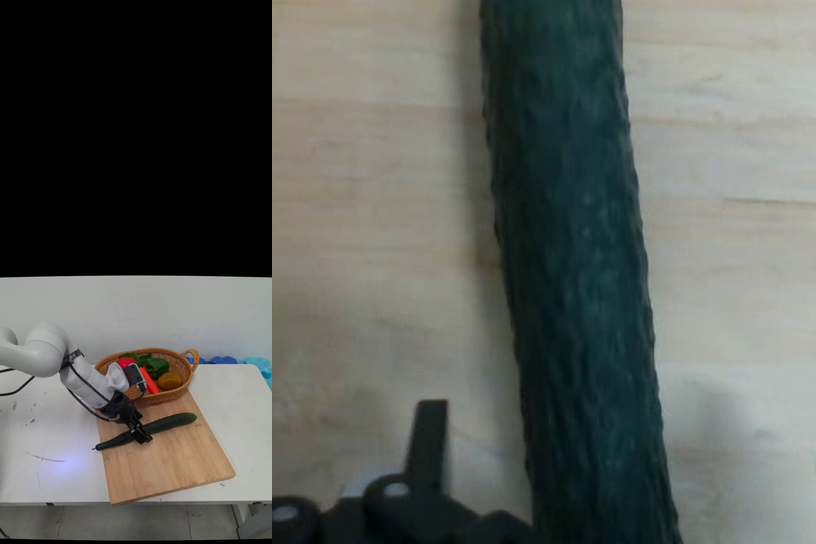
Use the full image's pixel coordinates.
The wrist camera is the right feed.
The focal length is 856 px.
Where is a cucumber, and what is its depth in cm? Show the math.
Pixel: (570, 269)
Opposite edges: (503, 277), (646, 261)
Size in the image = √((646 - 503)² + (277 - 261)²) = 144 px
Physical size ≈ 3.6 cm
Distance from the camera = focal length × physical size / size in the image = 856 × 3.6 / 144 = 21.4 cm
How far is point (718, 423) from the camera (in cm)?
23.2
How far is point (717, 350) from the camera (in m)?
0.237
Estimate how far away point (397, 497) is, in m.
0.136
